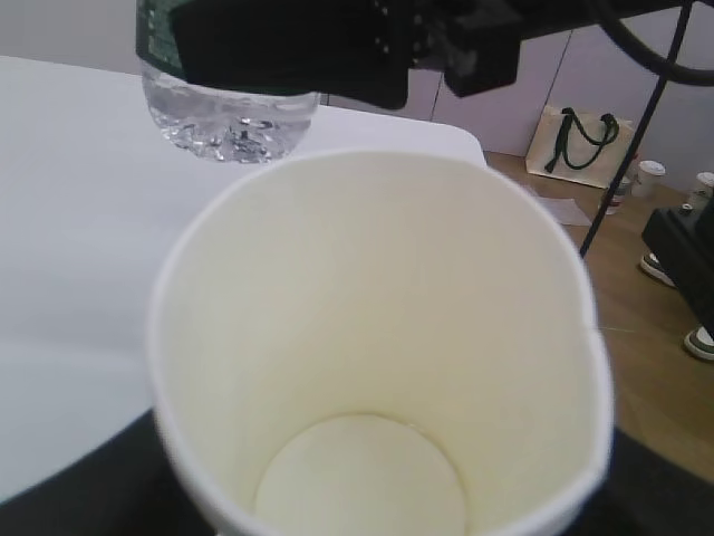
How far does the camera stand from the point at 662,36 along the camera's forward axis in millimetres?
1834

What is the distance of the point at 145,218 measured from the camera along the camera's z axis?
344mm

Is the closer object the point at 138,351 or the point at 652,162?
the point at 138,351

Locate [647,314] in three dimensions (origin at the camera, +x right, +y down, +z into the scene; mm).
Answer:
(812, 181, 1548)

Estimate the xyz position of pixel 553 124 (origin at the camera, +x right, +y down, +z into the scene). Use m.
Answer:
(0.751, -0.478, 2.108)

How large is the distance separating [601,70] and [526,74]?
0.892 feet

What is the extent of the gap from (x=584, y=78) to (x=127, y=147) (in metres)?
1.999

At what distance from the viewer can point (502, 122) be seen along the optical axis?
215.6 centimetres

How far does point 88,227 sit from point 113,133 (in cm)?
12.4

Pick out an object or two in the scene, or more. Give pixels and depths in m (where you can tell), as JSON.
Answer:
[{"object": "wooden floor", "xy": [658, 335], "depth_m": 1.479}, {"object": "paper cup", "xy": [379, 367]}, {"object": "bag", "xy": [581, 140], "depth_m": 2.115}]

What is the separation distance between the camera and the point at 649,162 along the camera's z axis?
7.096 feet

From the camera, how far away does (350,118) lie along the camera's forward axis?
51.1 centimetres

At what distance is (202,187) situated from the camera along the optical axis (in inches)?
15.05

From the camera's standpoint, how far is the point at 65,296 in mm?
282

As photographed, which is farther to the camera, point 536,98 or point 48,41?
point 536,98

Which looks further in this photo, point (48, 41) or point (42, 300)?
point (48, 41)

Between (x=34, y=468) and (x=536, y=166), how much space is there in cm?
218.9

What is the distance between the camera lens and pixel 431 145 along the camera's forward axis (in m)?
0.487
